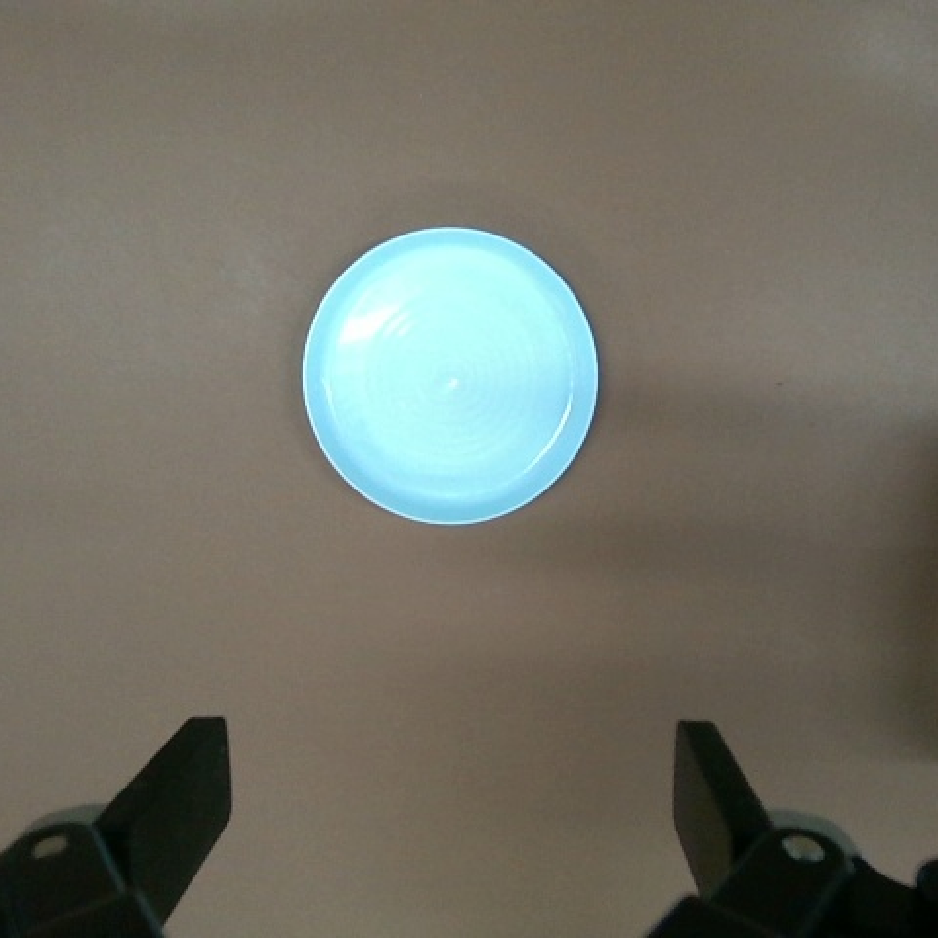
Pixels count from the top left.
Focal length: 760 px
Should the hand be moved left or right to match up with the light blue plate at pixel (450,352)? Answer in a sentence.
With respect to the fingers, the light blue plate at pixel (450,352) is located on the left.
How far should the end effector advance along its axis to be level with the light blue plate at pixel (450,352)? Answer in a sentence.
For the fingertips to be even with the light blue plate at pixel (450,352), the arm must advance 33.3 cm.
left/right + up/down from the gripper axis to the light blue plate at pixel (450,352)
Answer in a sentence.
To center the light blue plate at pixel (450,352) on the tool axis, the gripper moves 2.1 cm to the left and 11.3 cm up.
